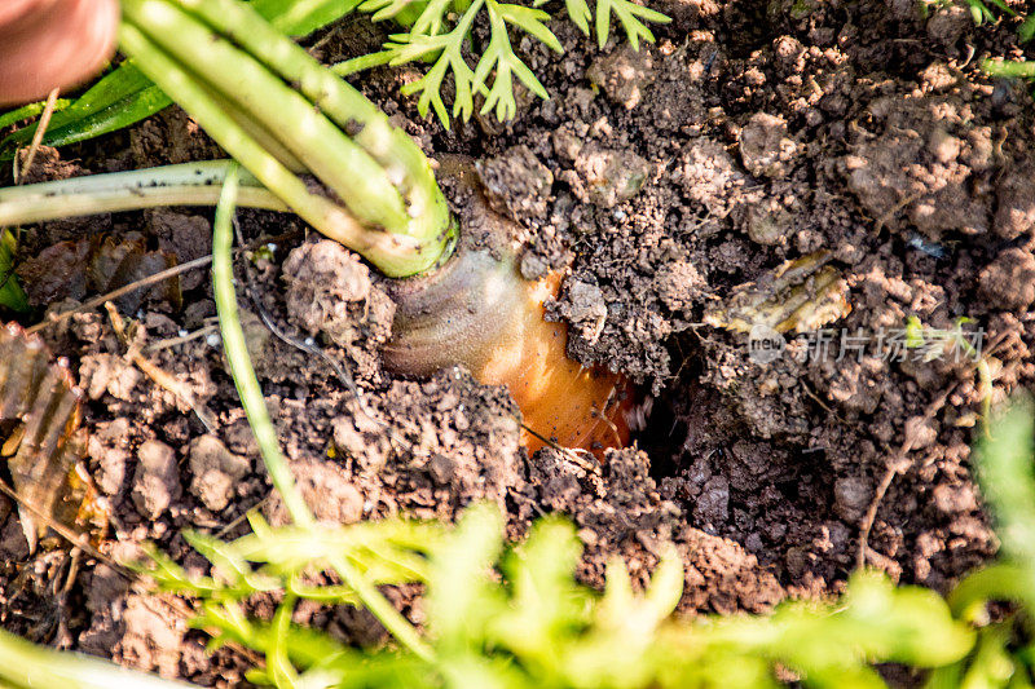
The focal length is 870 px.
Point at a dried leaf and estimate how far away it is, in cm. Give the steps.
Position in the image: (98, 272)
Edge pixels: (18, 272), (177, 278)
Size in pixels = √((177 − 18)² + (278 − 272)²) = 159 px
Real size ≈ 3.2 cm
Distance = focal length × real size ÷ size in pixels = 870 × 3.2 ÷ 159 = 17.5 cm
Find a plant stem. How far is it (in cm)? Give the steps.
Position in the image: (271, 431)
Edge pixels: (228, 175), (426, 659)
Size in pixels = √((426 − 228)² + (659 − 175)²) = 523 px
Real size ≈ 9.2 cm
Distance = focal length × real size ÷ size in pixels = 870 × 9.2 ÷ 523 = 15.3 cm
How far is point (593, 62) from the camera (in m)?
0.18
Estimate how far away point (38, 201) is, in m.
0.16
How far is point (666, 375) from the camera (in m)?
0.18
